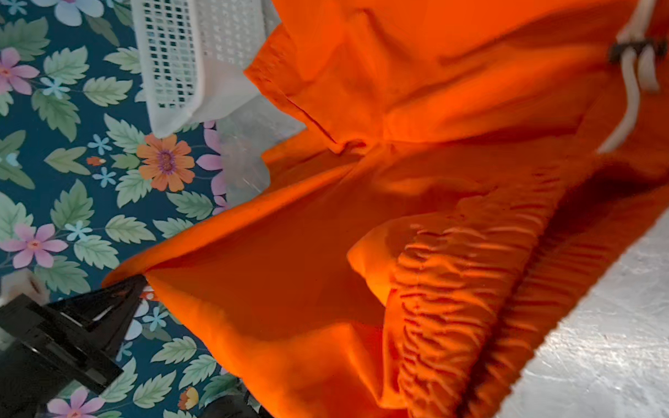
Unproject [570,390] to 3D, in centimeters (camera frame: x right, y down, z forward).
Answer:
(17.0, 12.4, 22.8)

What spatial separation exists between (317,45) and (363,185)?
148mm

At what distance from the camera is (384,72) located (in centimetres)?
33.7

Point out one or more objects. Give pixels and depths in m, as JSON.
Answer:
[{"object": "white drawstring", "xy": [635, 63], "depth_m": 0.164}]

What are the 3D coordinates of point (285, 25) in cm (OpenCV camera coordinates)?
(-4.2, -17.3, 41.5)

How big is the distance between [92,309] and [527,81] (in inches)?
17.68

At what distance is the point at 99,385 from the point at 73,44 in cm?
57.3

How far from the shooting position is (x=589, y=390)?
0.22 meters

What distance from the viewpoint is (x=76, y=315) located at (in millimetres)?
435

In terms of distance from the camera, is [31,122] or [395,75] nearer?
[395,75]

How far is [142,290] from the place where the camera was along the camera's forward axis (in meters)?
0.46

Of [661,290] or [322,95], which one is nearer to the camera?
[661,290]

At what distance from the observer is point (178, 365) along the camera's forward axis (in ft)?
2.61

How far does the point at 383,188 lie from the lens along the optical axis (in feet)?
1.05

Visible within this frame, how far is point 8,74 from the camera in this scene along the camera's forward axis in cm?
73.0

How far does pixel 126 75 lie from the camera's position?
806 millimetres

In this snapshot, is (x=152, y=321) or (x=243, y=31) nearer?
(x=243, y=31)

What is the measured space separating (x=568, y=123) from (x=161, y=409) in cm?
83.1
